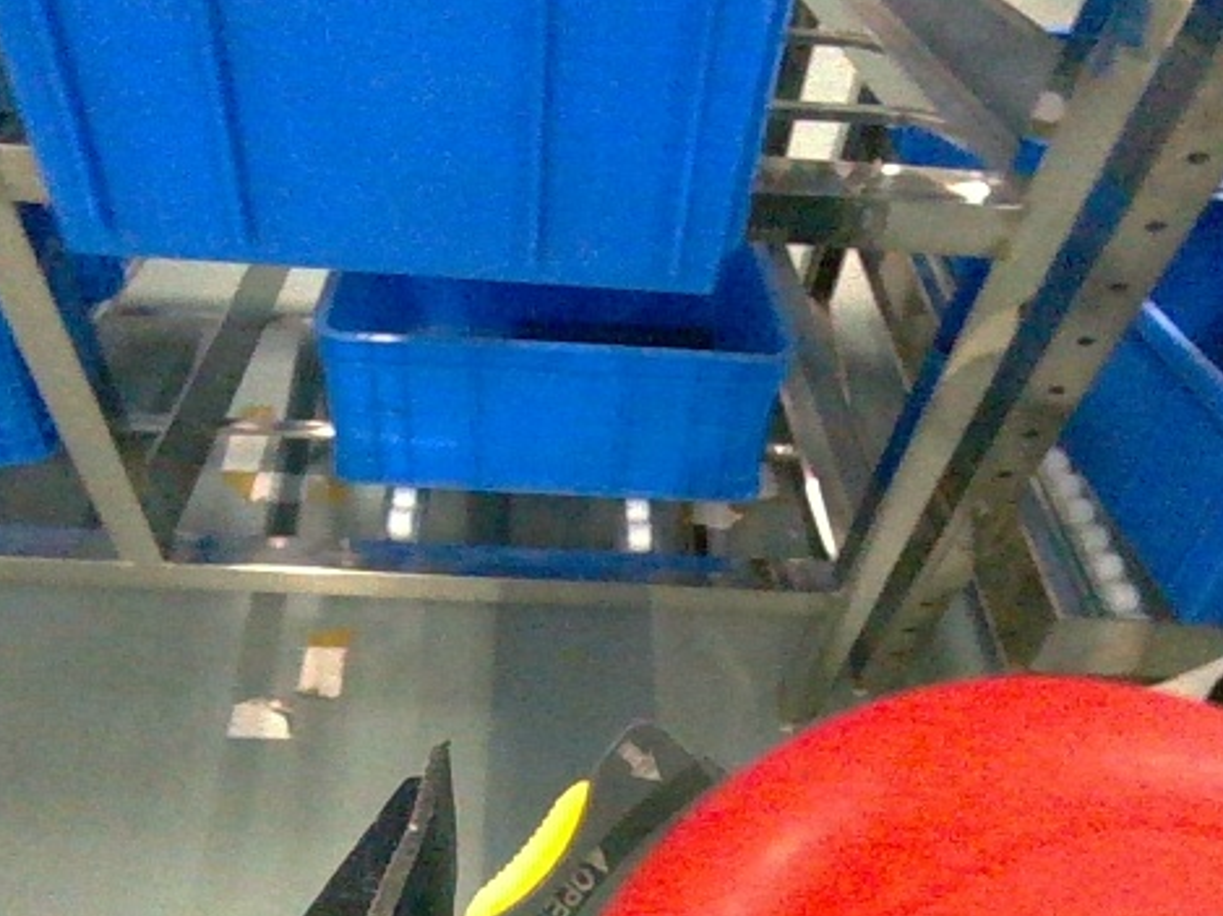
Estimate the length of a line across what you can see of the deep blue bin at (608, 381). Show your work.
Actual size ≈ 40.4 cm
Endpoints: (331, 400), (783, 370)
Apparent size = √((783 - 331)² + (400 - 370)²) = 453 px
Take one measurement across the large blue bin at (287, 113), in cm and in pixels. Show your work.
Actual size ≈ 32.2 cm
Endpoints: (24, 113), (762, 113)
Apparent size = 762 - 24 = 738 px
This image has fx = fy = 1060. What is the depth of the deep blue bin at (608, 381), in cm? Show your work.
Distance = focal length · actual size / apparent size = 1060 · 40.4 / 453 = 94.5 cm
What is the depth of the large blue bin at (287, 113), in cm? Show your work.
Distance = focal length · actual size / apparent size = 1060 · 32.2 / 738 = 46.2 cm
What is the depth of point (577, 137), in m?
0.46
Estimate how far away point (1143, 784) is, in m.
0.09
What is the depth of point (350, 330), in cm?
100.1
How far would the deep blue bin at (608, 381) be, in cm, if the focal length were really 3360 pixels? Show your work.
Distance = focal length · actual size / apparent size = 3360 · 40.4 / 453 = 299.7 cm
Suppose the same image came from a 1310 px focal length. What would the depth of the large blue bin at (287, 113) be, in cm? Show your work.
Distance = focal length · actual size / apparent size = 1310 · 32.2 / 738 = 57.2 cm
